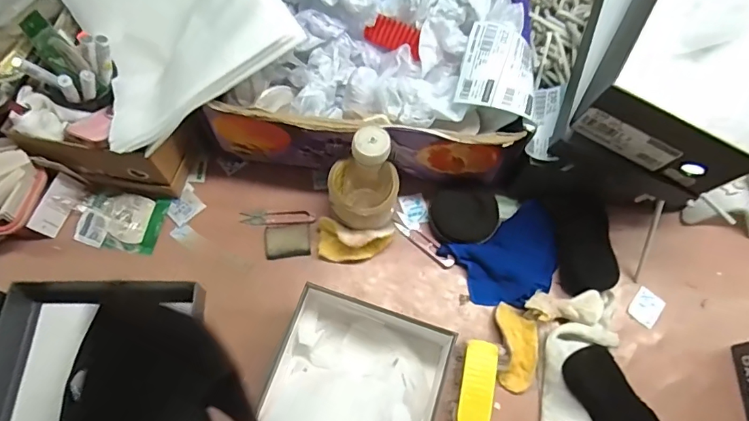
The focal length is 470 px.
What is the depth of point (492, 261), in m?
0.603
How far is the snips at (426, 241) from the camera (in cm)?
63.7
